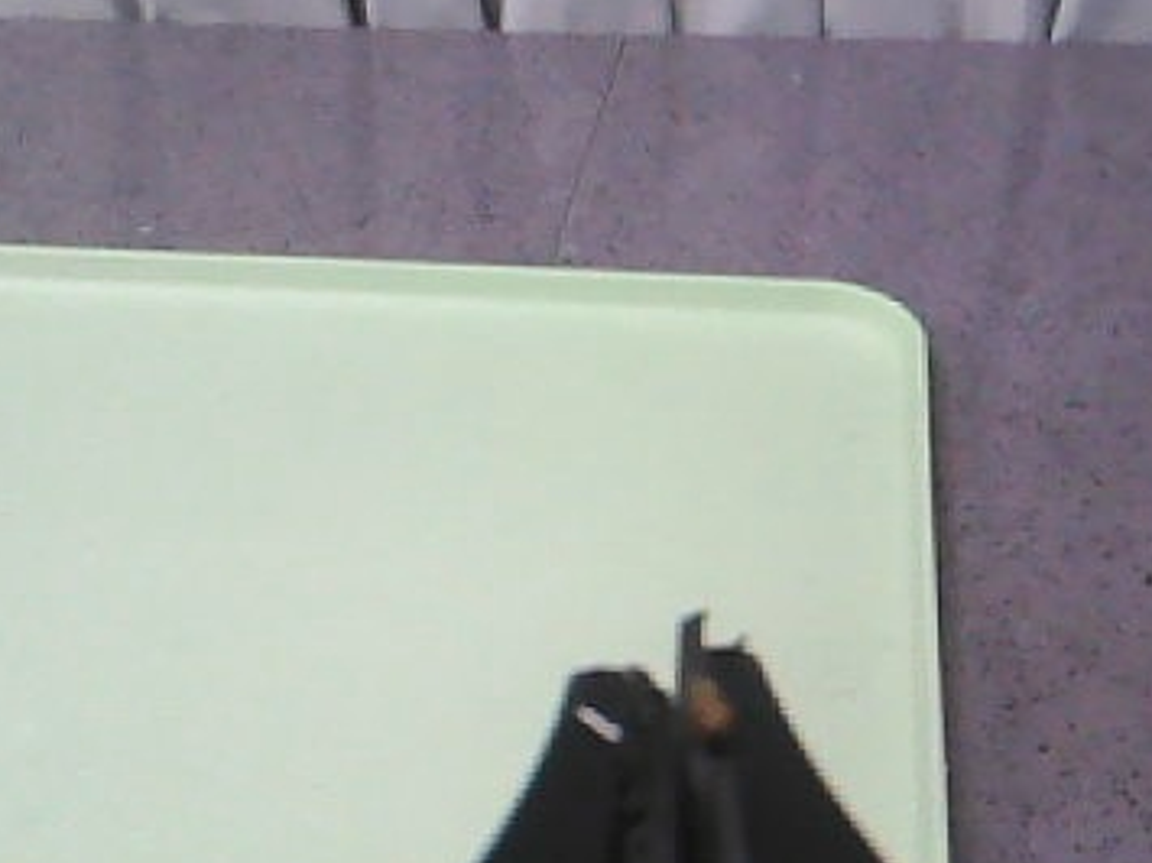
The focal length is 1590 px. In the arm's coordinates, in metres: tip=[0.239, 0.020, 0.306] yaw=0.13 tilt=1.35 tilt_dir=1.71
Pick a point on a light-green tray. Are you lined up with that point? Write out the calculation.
Light-green tray: pixel (261, 553)
Spot straight below the gripper: below the picture
Error right in the picture: about -0.118 m
Error up in the picture: about 0.252 m
Picture right, in the arm's axes = (cos(yaw), sin(yaw)) = (cos(0.13), sin(0.13)) = (0.992, 0.130)
Picture up, in the arm's axes = (-sin(yaw), cos(yaw)) = (-0.130, 0.992)
Move = error right * picture right + error up * picture up = -0.118 * (0.992, 0.130) + 0.252 * (-0.130, 0.992) = (-0.150, 0.235) m
Goal = tip + move = (0.239, 0.020) + (-0.150, 0.235) = (0.089, 0.255) m
Length of the move = sqrt((-0.150)^2 + 0.235^2) = 0.279 m
Lined up (within 0.02 m)? 0.279 >= 0.02, so no
